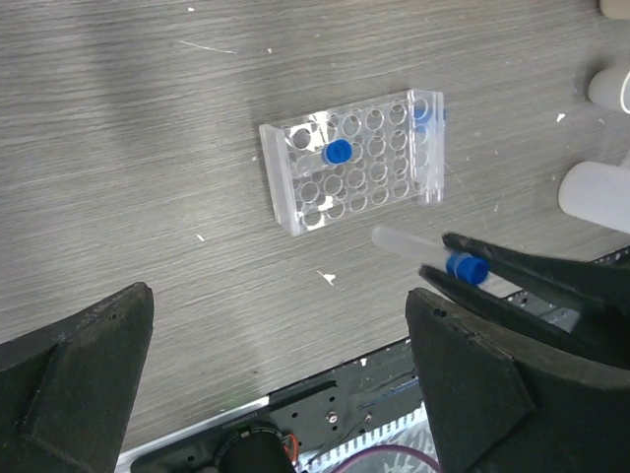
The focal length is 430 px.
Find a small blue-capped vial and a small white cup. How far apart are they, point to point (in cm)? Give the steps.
Small blue-capped vial: at (339, 148), depth ≈ 31.8 cm
Small white cup: at (623, 86), depth ≈ 37.8 cm
Difference in the image plane ≈ 27.3 cm
Depth difference = 37.8 - 31.8 = 6.0 cm
Distance = √(difference in the image plane² + depth difference²) = √(27.3² + 6.0²) = 28.0 cm
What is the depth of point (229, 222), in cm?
31.7
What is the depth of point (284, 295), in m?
0.360
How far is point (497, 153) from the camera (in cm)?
39.7
